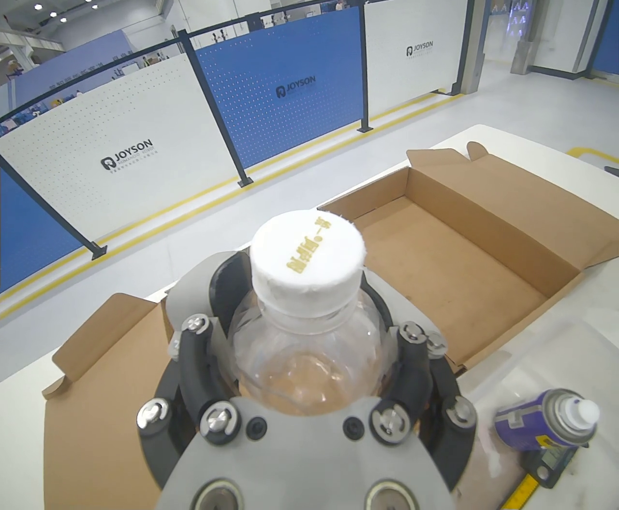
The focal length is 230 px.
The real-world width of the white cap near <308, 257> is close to 38mm.
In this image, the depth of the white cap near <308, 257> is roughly 78mm.
